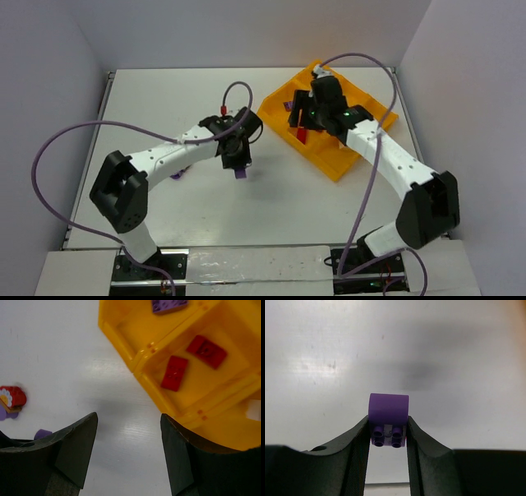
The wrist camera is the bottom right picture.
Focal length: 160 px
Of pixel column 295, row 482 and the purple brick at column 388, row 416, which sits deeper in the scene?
It's the purple brick at column 388, row 416.

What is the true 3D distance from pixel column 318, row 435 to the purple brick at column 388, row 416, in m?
Looks like 0.183 metres.

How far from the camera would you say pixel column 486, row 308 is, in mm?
Pixel column 486, row 308 sits about 189 millimetres away.

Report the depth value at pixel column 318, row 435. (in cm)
25.7 centimetres, roughly.

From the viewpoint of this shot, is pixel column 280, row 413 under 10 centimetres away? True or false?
false

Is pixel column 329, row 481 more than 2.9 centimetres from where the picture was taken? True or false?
true

